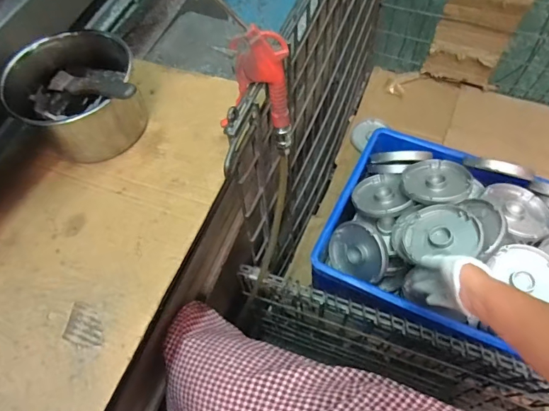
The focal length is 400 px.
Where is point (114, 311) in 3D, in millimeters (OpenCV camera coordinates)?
(-165, 110, 415)

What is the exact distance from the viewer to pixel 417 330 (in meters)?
0.682

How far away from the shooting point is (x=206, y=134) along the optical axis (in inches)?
20.37

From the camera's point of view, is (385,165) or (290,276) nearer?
(385,165)

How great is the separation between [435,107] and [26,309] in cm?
131.1

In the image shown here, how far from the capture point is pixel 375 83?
4.595 feet

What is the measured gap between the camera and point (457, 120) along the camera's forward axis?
4.365ft

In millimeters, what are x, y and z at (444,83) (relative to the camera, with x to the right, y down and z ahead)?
(584, -419, 1370)

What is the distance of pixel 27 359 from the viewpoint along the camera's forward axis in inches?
15.64

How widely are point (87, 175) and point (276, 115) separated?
249mm

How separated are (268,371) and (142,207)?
9.60 inches

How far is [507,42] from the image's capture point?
1192 mm

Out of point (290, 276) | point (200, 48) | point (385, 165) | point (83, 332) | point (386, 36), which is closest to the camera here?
point (83, 332)

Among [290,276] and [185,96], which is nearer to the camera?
[185,96]

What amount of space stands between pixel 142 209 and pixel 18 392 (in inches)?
8.43

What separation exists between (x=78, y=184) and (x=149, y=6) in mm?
348

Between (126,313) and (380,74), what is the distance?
1266mm

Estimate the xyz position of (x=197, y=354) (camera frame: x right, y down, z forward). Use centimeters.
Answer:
(-9.9, 19.2, 51.6)

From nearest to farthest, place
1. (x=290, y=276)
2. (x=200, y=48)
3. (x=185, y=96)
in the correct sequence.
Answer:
(x=185, y=96)
(x=200, y=48)
(x=290, y=276)

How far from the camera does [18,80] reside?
470mm

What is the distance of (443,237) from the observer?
74.7cm

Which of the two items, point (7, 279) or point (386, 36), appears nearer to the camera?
point (7, 279)

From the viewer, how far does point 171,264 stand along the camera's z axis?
434mm
